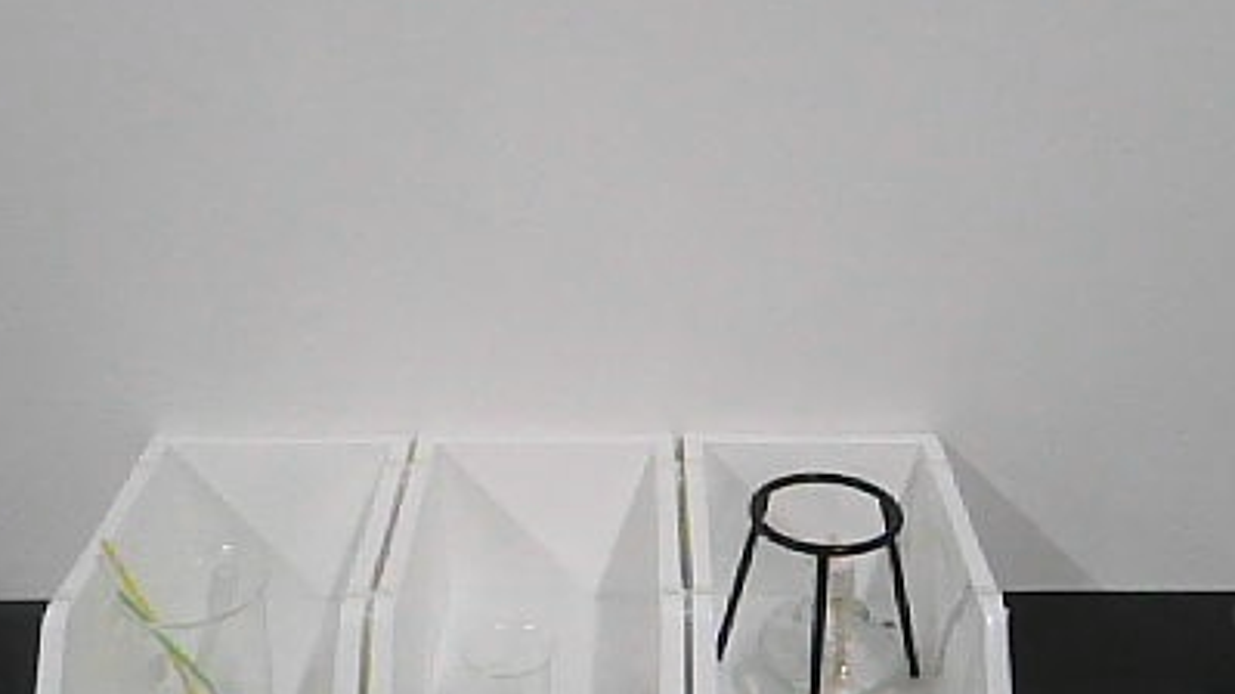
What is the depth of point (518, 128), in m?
0.840
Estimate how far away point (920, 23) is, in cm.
81.7
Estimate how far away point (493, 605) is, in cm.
94.2
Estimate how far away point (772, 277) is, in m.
0.877
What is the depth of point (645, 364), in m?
0.900
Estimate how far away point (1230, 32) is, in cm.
83.1
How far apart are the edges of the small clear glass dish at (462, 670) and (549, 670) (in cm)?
5.0
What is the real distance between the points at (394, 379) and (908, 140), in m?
0.326
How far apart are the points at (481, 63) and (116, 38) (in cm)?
19.7
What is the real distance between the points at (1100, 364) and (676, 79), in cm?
30.1
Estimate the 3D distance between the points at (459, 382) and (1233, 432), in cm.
46.9
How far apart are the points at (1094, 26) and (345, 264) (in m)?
0.435
